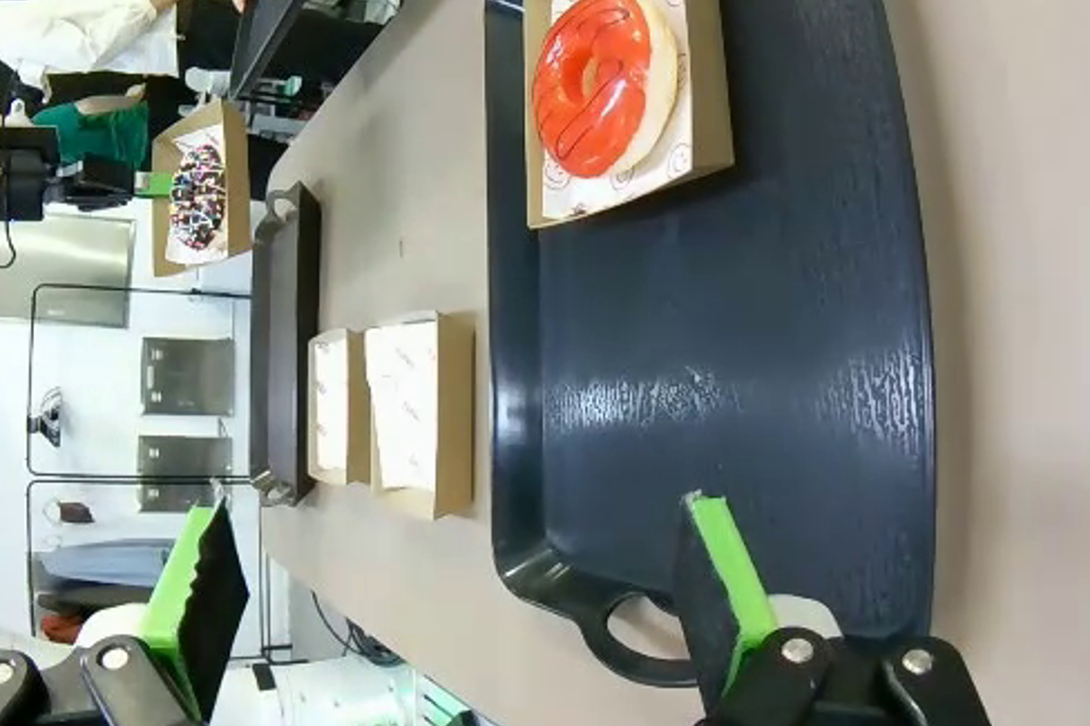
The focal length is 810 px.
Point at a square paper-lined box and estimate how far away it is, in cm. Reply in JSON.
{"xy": [418, 354], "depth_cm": 59.4}
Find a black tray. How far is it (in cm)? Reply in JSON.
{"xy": [720, 333], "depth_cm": 33.1}
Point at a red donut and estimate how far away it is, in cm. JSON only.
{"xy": [606, 74], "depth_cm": 36.0}
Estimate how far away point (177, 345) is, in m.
4.109
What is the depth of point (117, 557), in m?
3.840
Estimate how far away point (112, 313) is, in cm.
399.3
